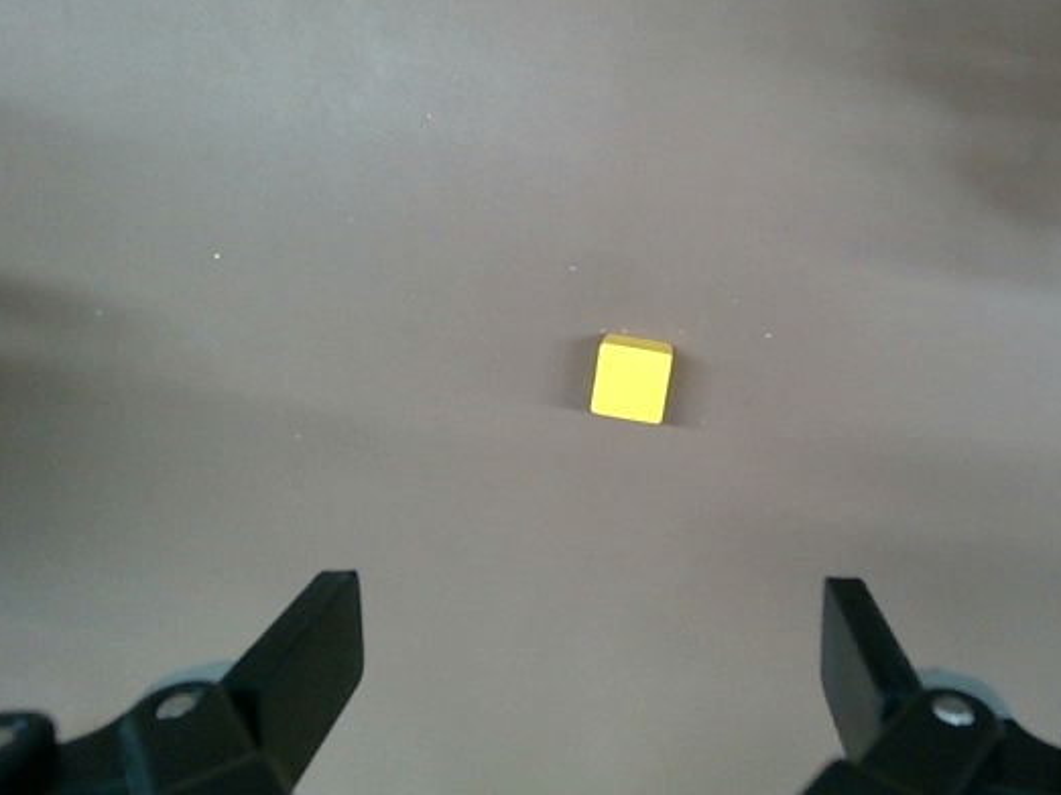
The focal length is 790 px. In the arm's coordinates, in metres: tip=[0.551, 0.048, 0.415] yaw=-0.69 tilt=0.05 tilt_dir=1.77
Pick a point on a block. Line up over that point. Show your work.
Block: at (631, 379)
Where the gripper would land: (650, 350)
Gap right in the image ≈ -0.013 m
Gap up in the image ≈ -0.019 m
Image right, in the arm's axes = (cos(yaw), sin(yaw)) = (cos(-0.69), sin(-0.69)) = (0.771, -0.637)
Image up, in the arm's axes = (-sin(yaw), cos(yaw)) = (0.637, 0.771)
Move = gap right × image right + gap up × image up = -0.013 × (0.771, -0.637) + (-0.019) × (0.637, 0.771) = (-0.022, -0.006) m
Target = tip + move = (0.551, 0.048) + (-0.022, -0.006) = (0.529, 0.042) m
Length of the move = √((-0.022)² + (-0.006)²) = 0.023 m
Lined up before the move (within 0.02 m)? 0.023 ≥ 0.02, so no
